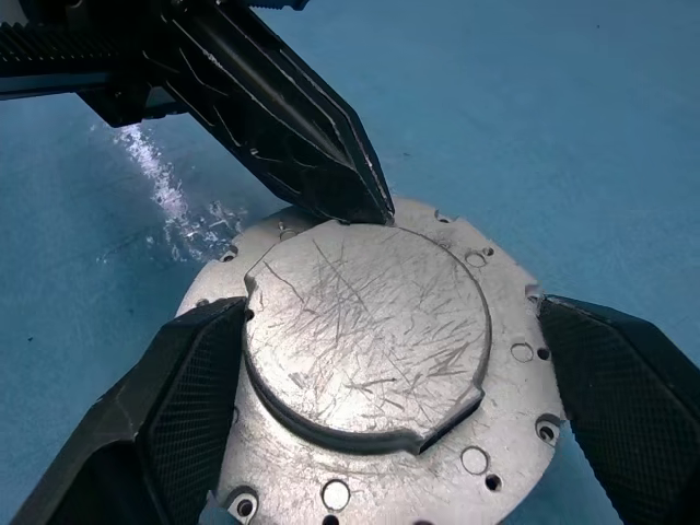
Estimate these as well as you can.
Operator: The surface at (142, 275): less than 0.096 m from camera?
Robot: no
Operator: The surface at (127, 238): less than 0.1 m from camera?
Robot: no
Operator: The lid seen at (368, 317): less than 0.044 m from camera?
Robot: no
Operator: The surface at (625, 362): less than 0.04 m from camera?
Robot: no
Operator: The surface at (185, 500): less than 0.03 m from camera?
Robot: no
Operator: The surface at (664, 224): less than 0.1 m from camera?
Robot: no
